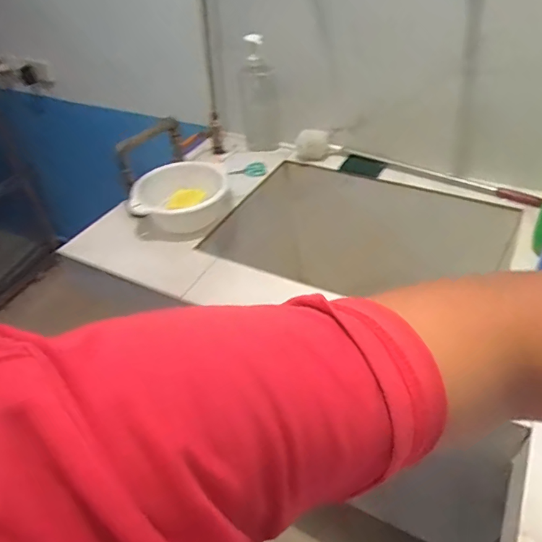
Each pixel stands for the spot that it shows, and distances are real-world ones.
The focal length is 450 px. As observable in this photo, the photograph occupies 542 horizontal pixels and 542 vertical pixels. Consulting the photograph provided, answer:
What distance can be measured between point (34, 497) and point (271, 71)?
1.181 metres

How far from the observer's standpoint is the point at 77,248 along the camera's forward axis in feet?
3.445

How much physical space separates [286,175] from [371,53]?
0.354 m

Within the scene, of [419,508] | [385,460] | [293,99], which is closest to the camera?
[385,460]

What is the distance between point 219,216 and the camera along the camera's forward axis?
3.284ft

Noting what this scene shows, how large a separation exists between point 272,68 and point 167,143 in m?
0.338

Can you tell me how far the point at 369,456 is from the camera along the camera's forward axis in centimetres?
20.4

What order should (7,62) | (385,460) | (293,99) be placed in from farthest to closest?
(7,62) > (293,99) > (385,460)

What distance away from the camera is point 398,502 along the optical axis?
1028 millimetres

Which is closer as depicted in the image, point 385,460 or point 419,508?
point 385,460

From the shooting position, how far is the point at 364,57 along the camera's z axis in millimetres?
1117

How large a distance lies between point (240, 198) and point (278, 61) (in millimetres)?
380

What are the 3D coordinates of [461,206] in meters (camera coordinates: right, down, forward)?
(0.425, -0.143, 1.003)

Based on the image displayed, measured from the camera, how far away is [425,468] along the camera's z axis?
100.5cm

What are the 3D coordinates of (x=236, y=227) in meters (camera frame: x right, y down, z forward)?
(-0.082, -0.104, 1.084)

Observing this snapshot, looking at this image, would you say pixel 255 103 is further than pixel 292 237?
Yes

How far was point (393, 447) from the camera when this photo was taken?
206 mm

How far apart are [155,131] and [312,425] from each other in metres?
0.942

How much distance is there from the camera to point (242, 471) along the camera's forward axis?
6.75 inches

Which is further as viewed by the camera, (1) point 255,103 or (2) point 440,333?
(1) point 255,103

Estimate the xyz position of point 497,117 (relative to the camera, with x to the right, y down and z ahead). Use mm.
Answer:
(555, -376, 1109)

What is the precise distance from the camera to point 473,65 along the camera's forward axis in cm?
101.9

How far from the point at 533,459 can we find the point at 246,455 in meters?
0.546
